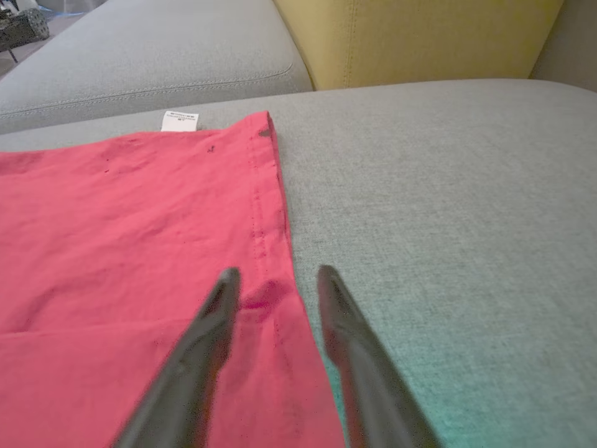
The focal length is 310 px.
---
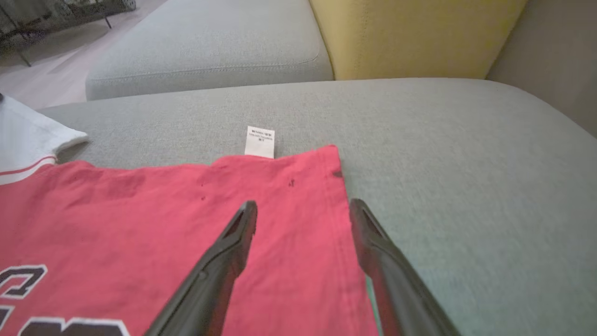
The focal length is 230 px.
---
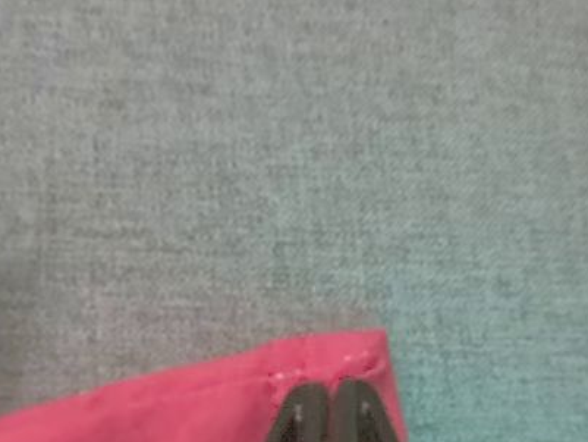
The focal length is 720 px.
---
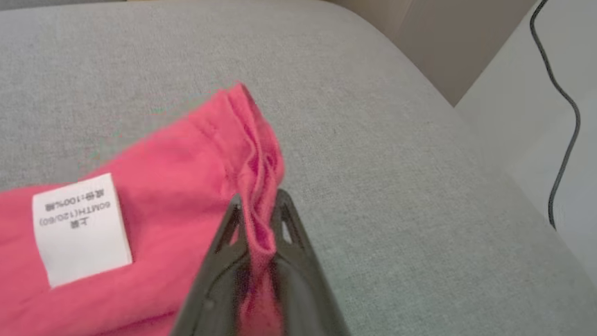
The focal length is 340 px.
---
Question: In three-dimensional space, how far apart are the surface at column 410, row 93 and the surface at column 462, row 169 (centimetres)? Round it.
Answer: 9 cm

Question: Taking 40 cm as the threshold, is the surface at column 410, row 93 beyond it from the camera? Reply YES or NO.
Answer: NO

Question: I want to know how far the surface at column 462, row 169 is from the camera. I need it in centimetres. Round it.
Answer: 27 cm

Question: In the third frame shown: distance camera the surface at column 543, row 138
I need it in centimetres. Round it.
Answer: 14 cm

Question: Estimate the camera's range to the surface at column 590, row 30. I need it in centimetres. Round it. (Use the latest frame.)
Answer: 46 cm

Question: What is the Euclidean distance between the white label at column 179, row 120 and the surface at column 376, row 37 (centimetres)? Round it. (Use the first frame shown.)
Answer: 28 cm

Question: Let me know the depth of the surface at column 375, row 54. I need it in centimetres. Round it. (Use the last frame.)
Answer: 35 cm

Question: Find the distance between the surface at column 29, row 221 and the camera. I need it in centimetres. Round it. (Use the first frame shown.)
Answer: 16 cm

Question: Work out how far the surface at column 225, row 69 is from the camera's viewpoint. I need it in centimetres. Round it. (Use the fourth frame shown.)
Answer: 29 cm

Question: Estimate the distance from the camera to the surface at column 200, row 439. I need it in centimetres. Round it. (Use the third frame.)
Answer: 11 cm

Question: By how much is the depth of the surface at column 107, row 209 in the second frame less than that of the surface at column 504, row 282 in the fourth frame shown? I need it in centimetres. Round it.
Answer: 4 cm

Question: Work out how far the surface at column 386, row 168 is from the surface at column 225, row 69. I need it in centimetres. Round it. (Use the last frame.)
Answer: 15 cm

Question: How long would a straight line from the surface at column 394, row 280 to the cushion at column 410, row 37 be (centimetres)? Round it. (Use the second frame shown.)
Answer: 43 cm

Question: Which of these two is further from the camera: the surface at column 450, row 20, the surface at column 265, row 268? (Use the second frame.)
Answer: the surface at column 450, row 20

